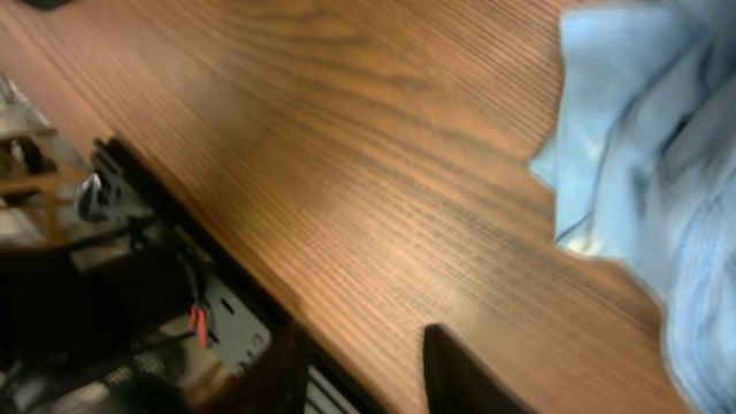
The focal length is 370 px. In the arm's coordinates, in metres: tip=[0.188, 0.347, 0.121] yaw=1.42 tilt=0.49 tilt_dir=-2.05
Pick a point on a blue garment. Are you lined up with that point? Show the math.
Blue garment: at (635, 161)
Going straight down, the gripper lands at: (472, 211)
Offset right in the image ≈ 0.070 m
Offset up in the image ≈ 0.034 m
Image right, in the arm's axes = (cos(yaw), sin(yaw)) = (cos(1.42), sin(1.42)) = (0.150, 0.989)
Image up, in the arm's axes = (-sin(yaw), cos(yaw)) = (-0.989, 0.150)
Move = offset right · image right + offset up · image up = 0.070 · (0.150, 0.989) + 0.034 · (-0.989, 0.150) = (-0.023, 0.074) m
New position = tip + move = (0.188, 0.347) + (-0.023, 0.074) = (0.165, 0.421) m
Distance to move = √((-0.023)² + 0.074²) = 0.077 m
Lined up (within 0.02 m)? 0.077 ≥ 0.02, so no
